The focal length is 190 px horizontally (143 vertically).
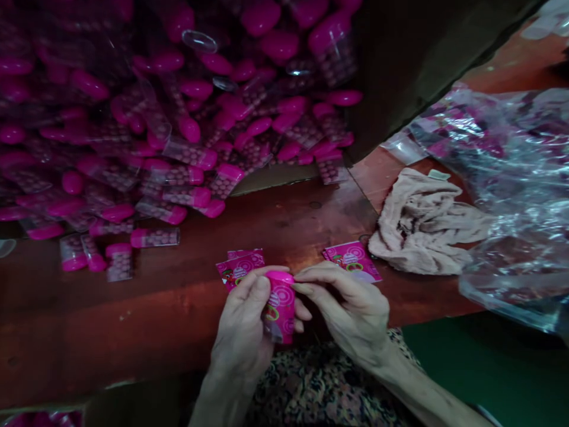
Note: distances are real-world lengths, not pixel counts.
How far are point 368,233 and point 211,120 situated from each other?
1.022 ft

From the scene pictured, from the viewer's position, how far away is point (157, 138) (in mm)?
202

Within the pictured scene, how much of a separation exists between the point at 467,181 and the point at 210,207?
35.1 centimetres

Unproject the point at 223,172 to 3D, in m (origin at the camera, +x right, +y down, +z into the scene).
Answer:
(-0.088, -0.079, 0.255)

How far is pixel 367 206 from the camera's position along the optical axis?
310 mm

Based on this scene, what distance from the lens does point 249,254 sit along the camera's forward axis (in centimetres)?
26.3

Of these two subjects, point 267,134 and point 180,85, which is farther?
point 267,134

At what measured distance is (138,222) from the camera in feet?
0.854

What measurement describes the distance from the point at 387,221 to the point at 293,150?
0.184 metres

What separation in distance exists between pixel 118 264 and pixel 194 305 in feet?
0.446

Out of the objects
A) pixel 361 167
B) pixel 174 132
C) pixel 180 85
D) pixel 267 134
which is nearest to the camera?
pixel 180 85

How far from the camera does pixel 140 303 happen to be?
0.728 feet

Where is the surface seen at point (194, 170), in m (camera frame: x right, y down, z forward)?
(-0.127, -0.082, 0.244)

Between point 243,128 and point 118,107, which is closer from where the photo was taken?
point 118,107

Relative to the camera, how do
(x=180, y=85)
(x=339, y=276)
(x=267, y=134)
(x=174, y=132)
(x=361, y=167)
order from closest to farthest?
(x=339, y=276) → (x=180, y=85) → (x=174, y=132) → (x=267, y=134) → (x=361, y=167)

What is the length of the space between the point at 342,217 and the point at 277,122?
0.196 metres

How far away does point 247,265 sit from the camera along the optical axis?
25.7cm

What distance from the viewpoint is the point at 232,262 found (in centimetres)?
25.6

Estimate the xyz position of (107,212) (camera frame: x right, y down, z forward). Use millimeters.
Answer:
(-245, -2, 213)

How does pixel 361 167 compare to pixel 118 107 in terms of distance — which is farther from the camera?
pixel 361 167

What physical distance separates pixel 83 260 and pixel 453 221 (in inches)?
19.49

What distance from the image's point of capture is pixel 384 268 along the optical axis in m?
0.283

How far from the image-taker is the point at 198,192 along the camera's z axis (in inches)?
9.53
